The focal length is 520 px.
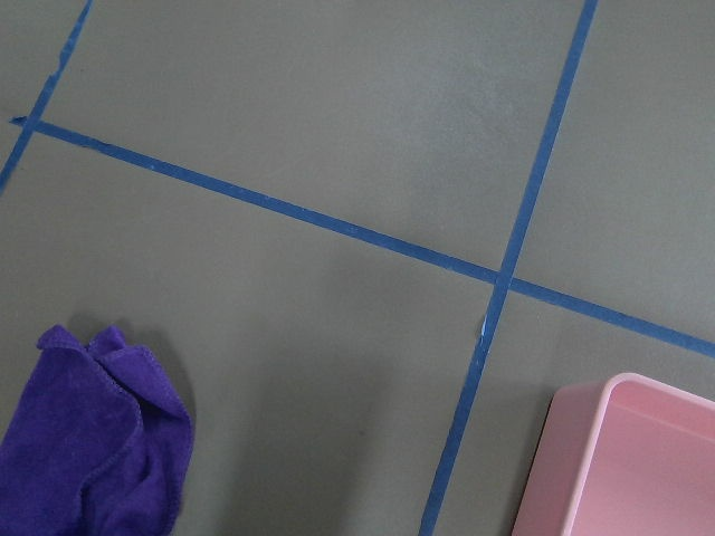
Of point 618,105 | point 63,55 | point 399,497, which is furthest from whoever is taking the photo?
point 63,55

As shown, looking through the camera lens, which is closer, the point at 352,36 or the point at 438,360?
the point at 438,360

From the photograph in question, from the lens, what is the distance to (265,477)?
36.6cm

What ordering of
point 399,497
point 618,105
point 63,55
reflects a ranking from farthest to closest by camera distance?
1. point 63,55
2. point 618,105
3. point 399,497

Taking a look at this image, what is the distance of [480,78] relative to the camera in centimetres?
41.5

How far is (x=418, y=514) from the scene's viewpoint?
1.173 feet

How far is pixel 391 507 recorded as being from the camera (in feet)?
1.178

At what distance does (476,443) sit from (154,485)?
0.222 m

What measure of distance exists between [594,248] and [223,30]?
346 mm

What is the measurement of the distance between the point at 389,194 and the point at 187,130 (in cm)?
17.2

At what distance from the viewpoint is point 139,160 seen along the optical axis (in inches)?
16.29

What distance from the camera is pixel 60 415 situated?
36.6cm

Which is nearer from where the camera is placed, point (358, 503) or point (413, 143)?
point (358, 503)

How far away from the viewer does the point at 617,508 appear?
35.0 cm

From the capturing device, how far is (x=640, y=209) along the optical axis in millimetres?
390

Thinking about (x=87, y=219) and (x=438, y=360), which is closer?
(x=438, y=360)

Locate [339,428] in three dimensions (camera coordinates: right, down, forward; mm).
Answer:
(-14, 116, 370)

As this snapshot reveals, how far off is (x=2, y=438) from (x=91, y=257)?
0.481 ft

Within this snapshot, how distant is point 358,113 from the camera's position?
41.4cm

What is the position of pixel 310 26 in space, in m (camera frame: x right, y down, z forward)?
(-0.041, -0.200, 0.430)

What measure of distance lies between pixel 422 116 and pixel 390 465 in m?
0.265

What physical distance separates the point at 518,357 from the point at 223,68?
12.87 inches

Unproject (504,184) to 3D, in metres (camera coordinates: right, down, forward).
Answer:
(0.112, -0.063, 0.398)
